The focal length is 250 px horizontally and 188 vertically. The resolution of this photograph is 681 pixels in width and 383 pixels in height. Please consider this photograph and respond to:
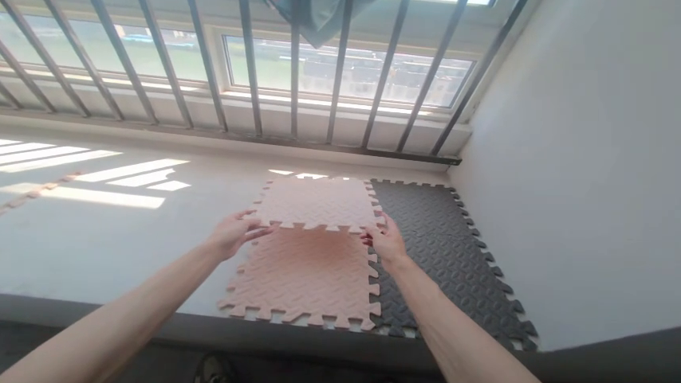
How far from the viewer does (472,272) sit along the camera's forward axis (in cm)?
59.1

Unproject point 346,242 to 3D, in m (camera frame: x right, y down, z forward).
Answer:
(0.013, 0.169, 0.629)

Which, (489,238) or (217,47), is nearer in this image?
(489,238)

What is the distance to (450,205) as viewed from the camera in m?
0.790

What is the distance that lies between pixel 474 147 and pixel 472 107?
18.7 centimetres

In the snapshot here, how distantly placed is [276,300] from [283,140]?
0.641 m

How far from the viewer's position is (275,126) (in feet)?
2.655

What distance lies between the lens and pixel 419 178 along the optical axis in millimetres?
908

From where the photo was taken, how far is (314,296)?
1.615 ft

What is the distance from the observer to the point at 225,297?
18.82 inches

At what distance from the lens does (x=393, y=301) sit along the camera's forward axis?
0.504 meters

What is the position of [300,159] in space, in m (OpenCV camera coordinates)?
(-0.157, -0.164, 0.949)

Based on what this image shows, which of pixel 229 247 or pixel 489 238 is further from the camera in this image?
pixel 489 238

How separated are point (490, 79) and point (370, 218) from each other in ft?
2.235

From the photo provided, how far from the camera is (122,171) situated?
785 millimetres

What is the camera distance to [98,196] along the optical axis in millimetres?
673

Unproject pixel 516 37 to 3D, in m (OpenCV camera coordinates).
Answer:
(0.468, -0.542, 0.645)

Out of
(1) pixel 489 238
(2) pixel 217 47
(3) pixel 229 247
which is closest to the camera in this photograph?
(3) pixel 229 247

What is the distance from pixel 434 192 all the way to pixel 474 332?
0.612 m

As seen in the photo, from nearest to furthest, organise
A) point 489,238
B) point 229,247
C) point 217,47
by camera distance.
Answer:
point 229,247 → point 489,238 → point 217,47

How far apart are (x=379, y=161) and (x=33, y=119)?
4.205 ft

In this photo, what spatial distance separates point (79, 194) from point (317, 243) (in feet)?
2.274
